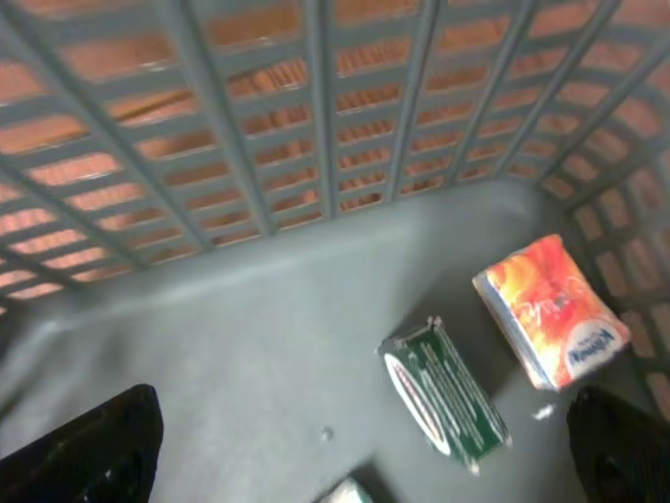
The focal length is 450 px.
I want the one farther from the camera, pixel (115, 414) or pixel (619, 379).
pixel (619, 379)
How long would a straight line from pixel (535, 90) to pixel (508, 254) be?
roughly 10.8 centimeters
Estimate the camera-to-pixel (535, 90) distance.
roughly 19.6 centimeters
